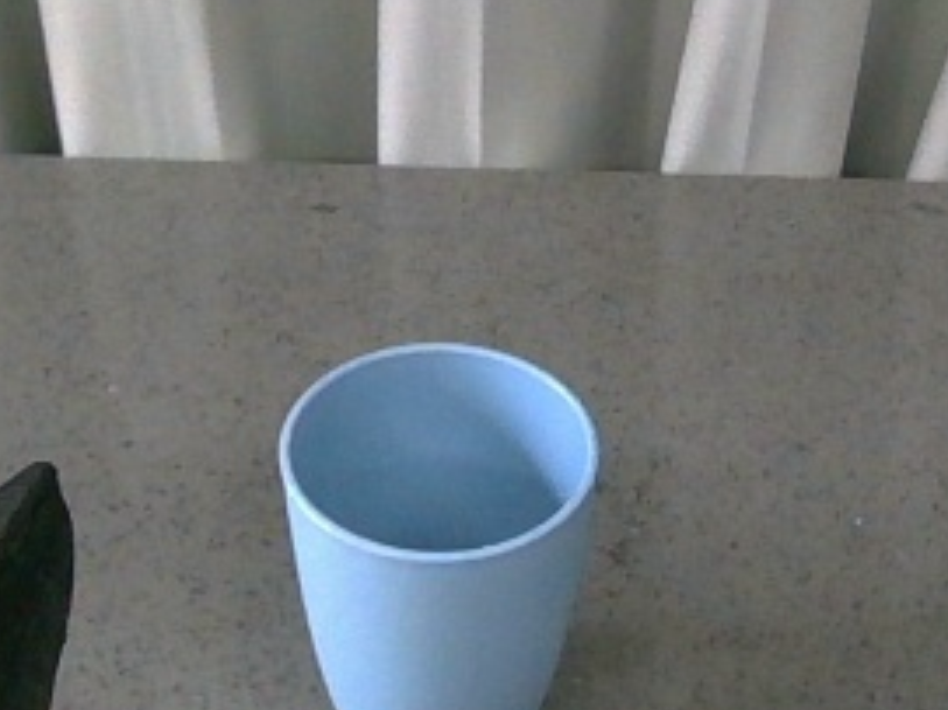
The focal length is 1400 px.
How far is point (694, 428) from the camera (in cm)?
51.2
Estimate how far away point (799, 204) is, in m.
0.65
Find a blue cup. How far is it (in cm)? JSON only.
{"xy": [435, 564], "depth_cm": 31.1}
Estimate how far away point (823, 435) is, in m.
0.51
